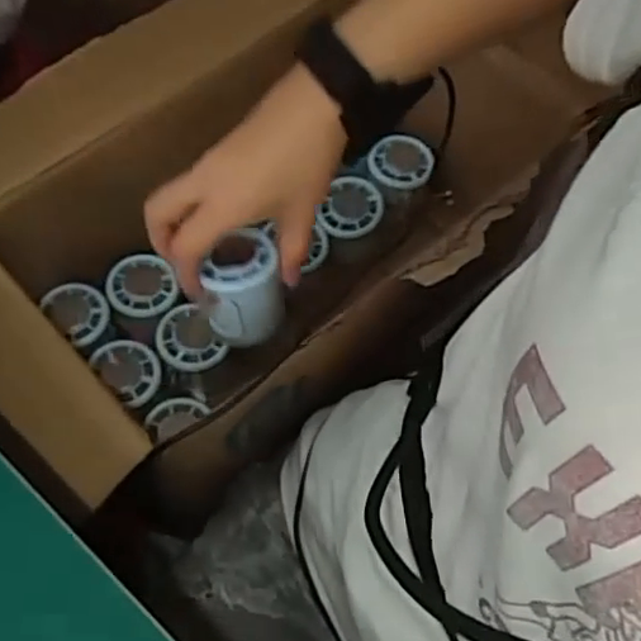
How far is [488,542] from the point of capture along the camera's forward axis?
28.8cm

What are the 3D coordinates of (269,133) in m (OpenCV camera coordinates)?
(-0.029, -0.103, 0.425)

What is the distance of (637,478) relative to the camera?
19.0 cm

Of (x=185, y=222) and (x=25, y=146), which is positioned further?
(x=25, y=146)

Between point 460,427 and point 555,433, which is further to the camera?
point 460,427

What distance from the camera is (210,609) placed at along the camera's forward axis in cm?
44.4

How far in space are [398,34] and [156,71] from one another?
0.272 metres

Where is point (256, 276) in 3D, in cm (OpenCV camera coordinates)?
(-4.0, -2.7, 47.2)

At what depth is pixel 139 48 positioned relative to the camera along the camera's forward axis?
0.602 metres

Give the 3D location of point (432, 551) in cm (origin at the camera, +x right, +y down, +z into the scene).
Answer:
(5.2, 10.8, 34.9)

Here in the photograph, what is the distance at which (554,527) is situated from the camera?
219 millimetres

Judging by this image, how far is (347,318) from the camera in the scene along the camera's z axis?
47.0 centimetres

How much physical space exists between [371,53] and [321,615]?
323 millimetres

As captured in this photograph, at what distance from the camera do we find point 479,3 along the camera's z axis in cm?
39.4

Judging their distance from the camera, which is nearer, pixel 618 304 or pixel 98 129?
pixel 618 304

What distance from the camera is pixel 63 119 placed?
58.5 centimetres

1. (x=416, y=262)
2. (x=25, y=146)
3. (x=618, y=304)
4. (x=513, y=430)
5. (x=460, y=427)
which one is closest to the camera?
(x=618, y=304)

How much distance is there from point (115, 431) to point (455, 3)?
28.6 centimetres

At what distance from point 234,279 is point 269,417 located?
0.315 ft

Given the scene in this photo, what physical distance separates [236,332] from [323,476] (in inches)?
4.47

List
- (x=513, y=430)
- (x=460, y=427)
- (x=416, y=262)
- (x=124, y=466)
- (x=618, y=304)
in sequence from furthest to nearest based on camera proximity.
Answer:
(x=416, y=262) → (x=124, y=466) → (x=460, y=427) → (x=513, y=430) → (x=618, y=304)

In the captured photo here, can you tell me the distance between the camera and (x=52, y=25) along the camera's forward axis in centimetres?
96.3

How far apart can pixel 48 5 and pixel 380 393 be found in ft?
2.476
